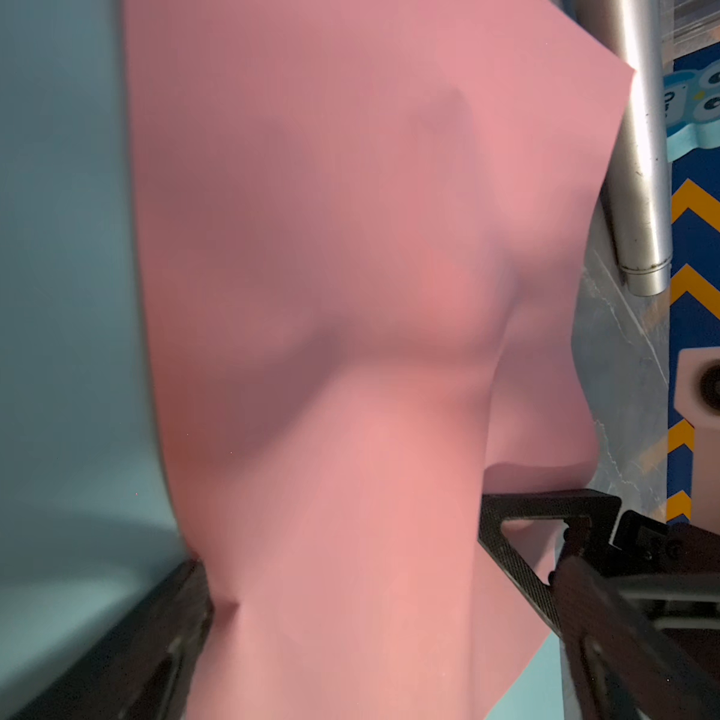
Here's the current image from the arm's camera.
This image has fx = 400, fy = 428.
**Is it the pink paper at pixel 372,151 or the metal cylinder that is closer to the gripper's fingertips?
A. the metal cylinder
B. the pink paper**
B

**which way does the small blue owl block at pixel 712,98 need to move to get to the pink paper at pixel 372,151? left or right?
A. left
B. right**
A

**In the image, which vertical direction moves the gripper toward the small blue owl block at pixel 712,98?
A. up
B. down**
A

